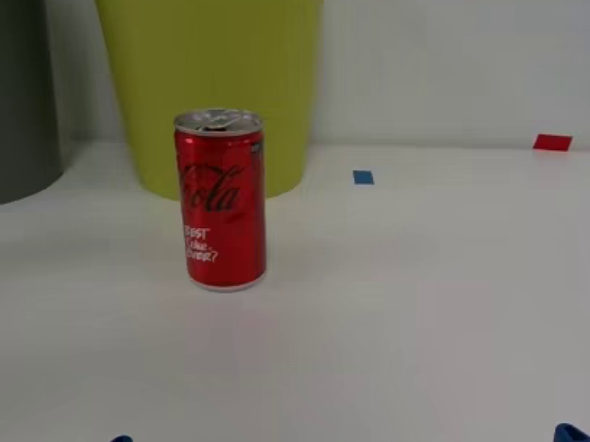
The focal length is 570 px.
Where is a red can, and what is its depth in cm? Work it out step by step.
Location: (221, 198)
Endpoints: (218, 109), (223, 287)
Span in the image = √((223 − 218)² + (287 − 109)²) = 178 px
Real span ≈ 11.0 cm
Depth = focal length × real span / span in the image = 570 × 11.0 / 178 = 35.2 cm
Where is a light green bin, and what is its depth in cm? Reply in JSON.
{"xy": [203, 28], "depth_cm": 40.8}
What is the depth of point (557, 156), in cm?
65.3
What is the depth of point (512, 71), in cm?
62.3
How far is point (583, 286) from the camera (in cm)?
39.7
